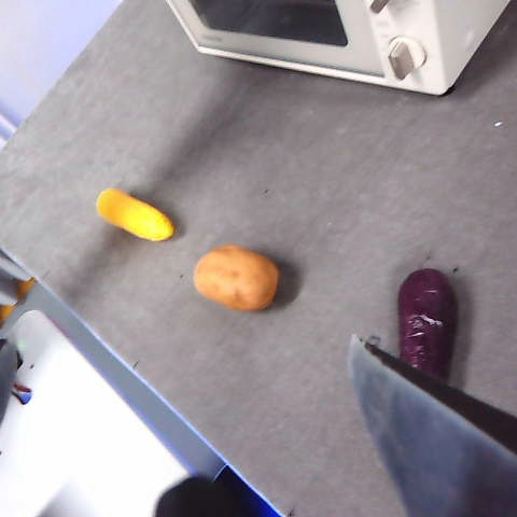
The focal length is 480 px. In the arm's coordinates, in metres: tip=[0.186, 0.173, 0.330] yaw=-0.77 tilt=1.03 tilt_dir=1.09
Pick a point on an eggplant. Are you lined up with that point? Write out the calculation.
Eggplant: pixel (428, 316)
Spot straight below the gripper: (366, 505)
Error right in the image ≈ 0.077 m
Error up in the image ≈ 0.123 m
Image right, in the arm's axes = (cos(yaw), sin(yaw)) = (cos(-0.77), sin(-0.77)) = (0.718, -0.696)
Image up, in the arm's axes = (-sin(yaw), cos(yaw)) = (0.696, 0.718)
Move = error right × image right + error up × image up = 0.077 × (0.718, -0.696) + 0.123 × (0.696, 0.718) = (0.141, 0.035) m
New position = tip + move = (0.186, 0.173) + (0.141, 0.035) = (0.327, 0.208) m
Length of the move = √(0.141² + 0.035²) = 0.145 m
Lined up (within 0.02 m)? 0.145 ≥ 0.02, so no
